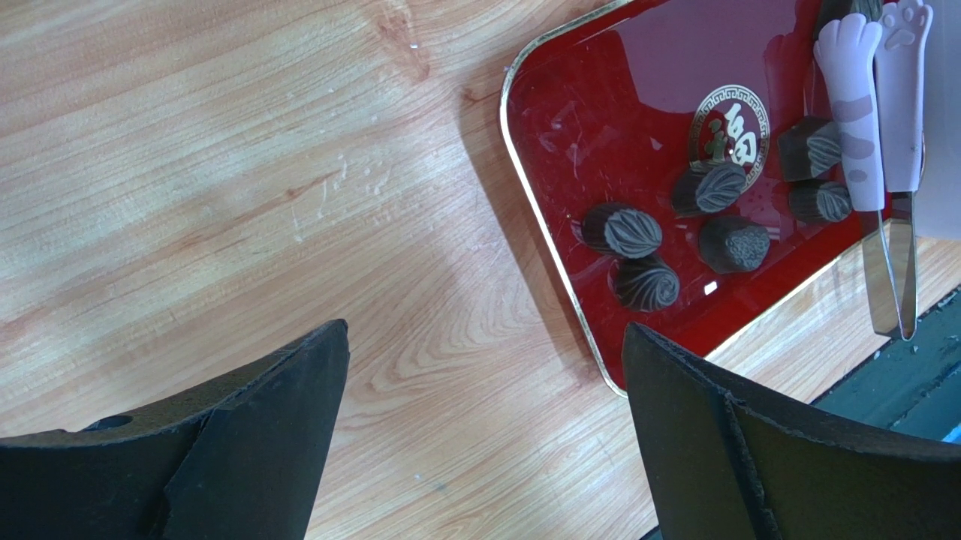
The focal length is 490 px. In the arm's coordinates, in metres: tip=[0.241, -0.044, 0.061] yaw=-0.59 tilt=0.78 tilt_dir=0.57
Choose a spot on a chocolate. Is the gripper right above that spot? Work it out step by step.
Chocolate: at (646, 283)
Spot straight below the gripper: (435, 297)
Error right in the image ≈ 0.096 m
Error up in the image ≈ 0.003 m
Image right, in the arm's axes = (cos(yaw), sin(yaw)) = (cos(-0.59), sin(-0.59)) = (0.831, -0.556)
Image up, in the arm's axes = (-sin(yaw), cos(yaw)) = (0.556, 0.831)
Move = error right × image right + error up × image up = 0.096 × (0.831, -0.556) + 0.003 × (0.556, 0.831) = (0.081, -0.051) m
Target = tip + move = (0.241, -0.044) + (0.081, -0.051) = (0.322, -0.095) m
Length of the move = √(0.081² + (-0.051)²) = 0.096 m
Lined up (within 0.02 m)? 0.096 ≥ 0.02, so no
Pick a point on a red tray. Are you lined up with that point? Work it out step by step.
Red tray: at (622, 83)
Spot straight below the gripper: (435, 297)
Error right in the image ≈ 0.084 m
Error up in the image ≈ 0.091 m
Image right, in the arm's axes = (cos(yaw), sin(yaw)) = (cos(-0.59), sin(-0.59)) = (0.831, -0.556)
Image up, in the arm's axes = (-sin(yaw), cos(yaw)) = (0.556, 0.831)
Move = error right × image right + error up × image up = 0.084 × (0.831, -0.556) + 0.091 × (0.556, 0.831) = (0.120, 0.029) m
Target = tip + move = (0.241, -0.044) + (0.120, 0.029) = (0.361, -0.015) m
Length of the move = √(0.120² + 0.029²) = 0.123 m
Lined up (within 0.02 m)? 0.123 ≥ 0.02, so no
